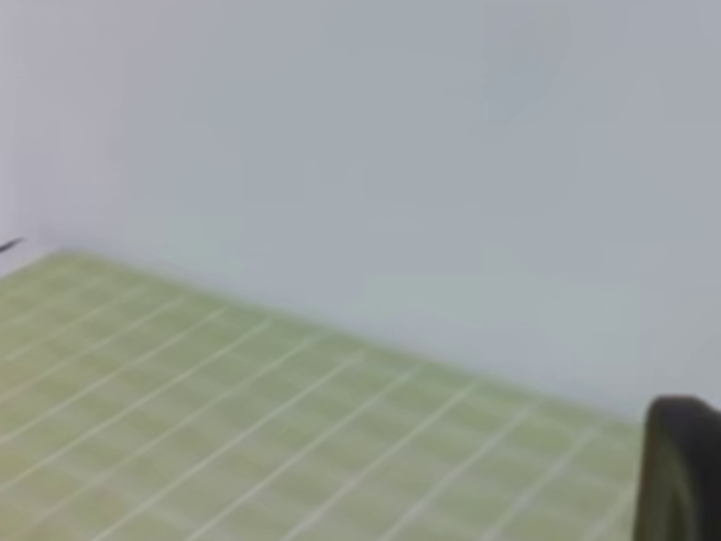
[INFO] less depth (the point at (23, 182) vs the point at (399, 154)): the point at (399, 154)
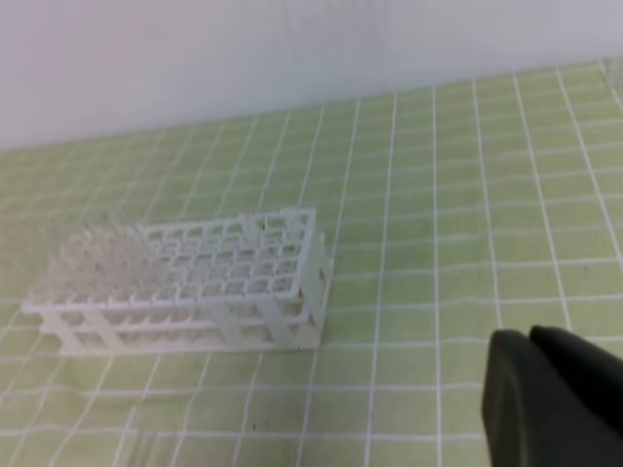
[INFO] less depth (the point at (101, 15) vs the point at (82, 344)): the point at (82, 344)
